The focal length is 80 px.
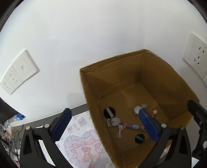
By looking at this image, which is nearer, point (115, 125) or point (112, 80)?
point (115, 125)

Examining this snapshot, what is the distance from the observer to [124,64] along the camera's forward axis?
0.980ft

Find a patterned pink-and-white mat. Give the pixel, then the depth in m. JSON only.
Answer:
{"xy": [83, 142], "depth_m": 0.284}

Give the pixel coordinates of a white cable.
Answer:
(121, 129)

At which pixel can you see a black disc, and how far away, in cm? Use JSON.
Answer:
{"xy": [139, 138], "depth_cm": 24.0}

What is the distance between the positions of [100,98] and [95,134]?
0.183 metres

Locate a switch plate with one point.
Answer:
[19,72]

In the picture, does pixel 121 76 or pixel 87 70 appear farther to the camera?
pixel 121 76

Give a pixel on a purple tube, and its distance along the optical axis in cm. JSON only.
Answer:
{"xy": [132, 126], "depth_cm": 27.6}

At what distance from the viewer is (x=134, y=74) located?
1.191 ft

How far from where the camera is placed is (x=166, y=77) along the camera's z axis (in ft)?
0.731

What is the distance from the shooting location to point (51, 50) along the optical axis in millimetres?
163

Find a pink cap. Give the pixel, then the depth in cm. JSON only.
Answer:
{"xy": [154, 111], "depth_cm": 28.6}

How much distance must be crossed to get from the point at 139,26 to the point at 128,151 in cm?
45.5

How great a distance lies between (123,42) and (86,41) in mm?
122

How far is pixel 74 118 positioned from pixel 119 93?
10.44 inches

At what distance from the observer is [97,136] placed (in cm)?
29.8

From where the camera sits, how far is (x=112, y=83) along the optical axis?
358 millimetres

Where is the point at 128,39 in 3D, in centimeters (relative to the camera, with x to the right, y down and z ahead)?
(7.8, -15.3, 22.8)

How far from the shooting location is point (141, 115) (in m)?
0.100

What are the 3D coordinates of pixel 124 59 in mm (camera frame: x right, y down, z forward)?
(73, -96, 280)

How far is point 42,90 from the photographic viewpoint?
23.7 centimetres

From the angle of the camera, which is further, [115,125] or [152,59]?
[115,125]
